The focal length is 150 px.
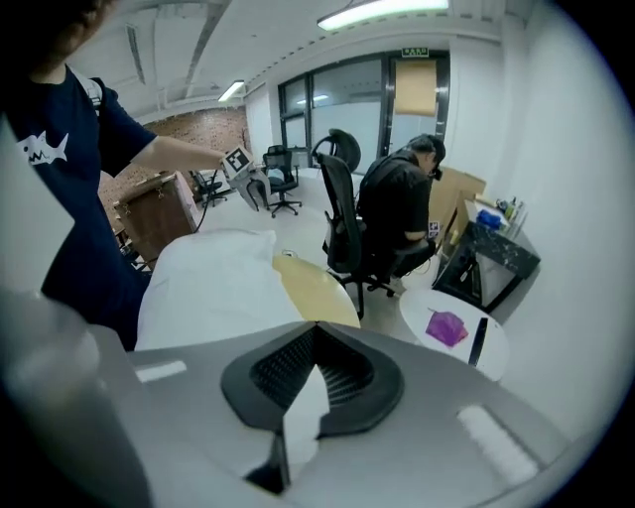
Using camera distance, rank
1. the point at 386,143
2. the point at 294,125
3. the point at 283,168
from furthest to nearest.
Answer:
the point at 294,125
the point at 283,168
the point at 386,143

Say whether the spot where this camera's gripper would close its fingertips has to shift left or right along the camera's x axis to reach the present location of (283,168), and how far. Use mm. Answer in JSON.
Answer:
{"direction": "left", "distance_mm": 613}

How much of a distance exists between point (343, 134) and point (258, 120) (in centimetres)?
429.0

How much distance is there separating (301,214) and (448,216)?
216.9cm

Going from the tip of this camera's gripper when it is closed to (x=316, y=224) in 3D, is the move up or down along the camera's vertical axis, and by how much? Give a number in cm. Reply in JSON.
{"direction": "up", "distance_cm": 41.5}

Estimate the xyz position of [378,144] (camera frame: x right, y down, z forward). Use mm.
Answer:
(965, -1686, 2034)

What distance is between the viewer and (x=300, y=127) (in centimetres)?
285.1

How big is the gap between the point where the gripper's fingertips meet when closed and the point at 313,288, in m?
0.375

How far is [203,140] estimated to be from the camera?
2.901 meters

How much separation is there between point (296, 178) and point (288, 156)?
485 millimetres

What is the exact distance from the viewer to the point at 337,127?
92.02 inches

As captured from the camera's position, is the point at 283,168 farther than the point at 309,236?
Yes

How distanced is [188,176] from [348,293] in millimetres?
4506

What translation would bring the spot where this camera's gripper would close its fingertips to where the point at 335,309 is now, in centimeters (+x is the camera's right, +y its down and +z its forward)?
(5.7, 12.1, 30.6)

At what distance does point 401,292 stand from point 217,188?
4209 millimetres

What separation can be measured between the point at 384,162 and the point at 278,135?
375.3 cm

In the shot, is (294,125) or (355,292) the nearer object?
(355,292)

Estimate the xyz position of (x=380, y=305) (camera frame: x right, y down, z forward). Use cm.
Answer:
(52.4, 47.8, 117.2)

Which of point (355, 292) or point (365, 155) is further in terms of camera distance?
point (365, 155)

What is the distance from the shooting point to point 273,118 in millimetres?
2875

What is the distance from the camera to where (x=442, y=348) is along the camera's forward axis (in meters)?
0.455

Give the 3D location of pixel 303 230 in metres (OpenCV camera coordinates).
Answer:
(-0.220, -0.256, 2.095)

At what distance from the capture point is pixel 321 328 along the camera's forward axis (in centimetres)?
9.6

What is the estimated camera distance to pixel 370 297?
4.059 ft

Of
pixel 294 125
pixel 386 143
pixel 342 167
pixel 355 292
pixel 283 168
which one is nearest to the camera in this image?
pixel 342 167

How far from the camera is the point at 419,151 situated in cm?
60.3

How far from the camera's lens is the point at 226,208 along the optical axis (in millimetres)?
2886
